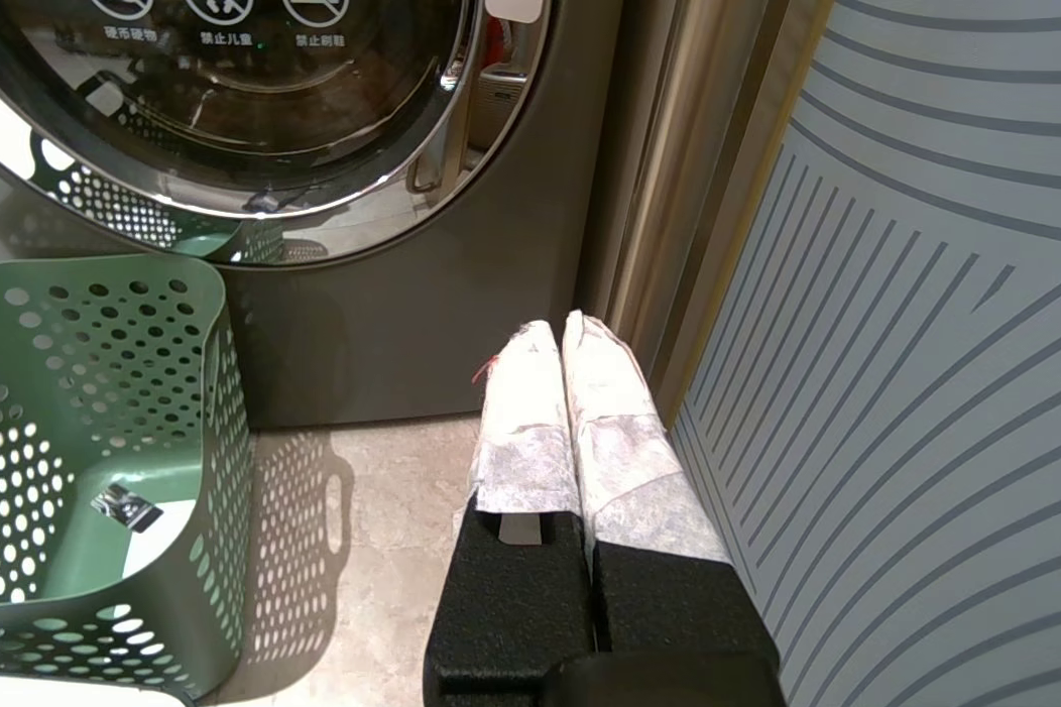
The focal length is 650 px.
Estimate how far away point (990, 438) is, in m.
0.185
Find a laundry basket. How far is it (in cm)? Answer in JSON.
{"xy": [59, 402], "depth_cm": 74.2}
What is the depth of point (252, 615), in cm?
71.5
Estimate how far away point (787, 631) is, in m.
0.297
